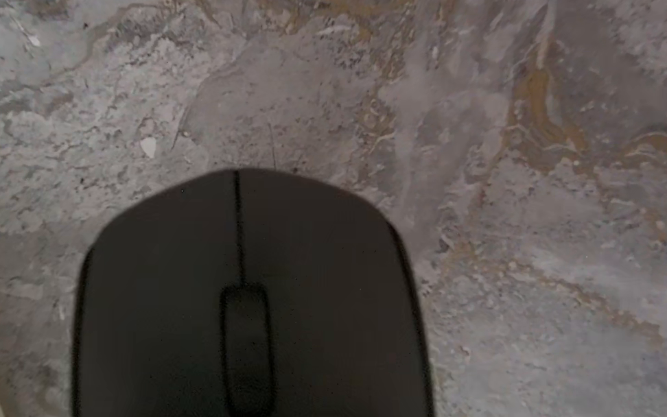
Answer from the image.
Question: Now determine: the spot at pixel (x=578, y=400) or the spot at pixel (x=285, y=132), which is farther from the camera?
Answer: The spot at pixel (x=578, y=400)

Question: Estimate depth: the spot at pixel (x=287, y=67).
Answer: 141 millimetres

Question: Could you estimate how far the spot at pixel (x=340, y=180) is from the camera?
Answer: 149 millimetres

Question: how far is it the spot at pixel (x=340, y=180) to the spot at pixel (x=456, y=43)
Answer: 53 millimetres

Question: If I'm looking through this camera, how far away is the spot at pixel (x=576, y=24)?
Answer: 152 millimetres

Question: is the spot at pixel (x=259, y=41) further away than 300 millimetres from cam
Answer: No

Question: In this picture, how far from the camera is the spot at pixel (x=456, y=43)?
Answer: 148 millimetres

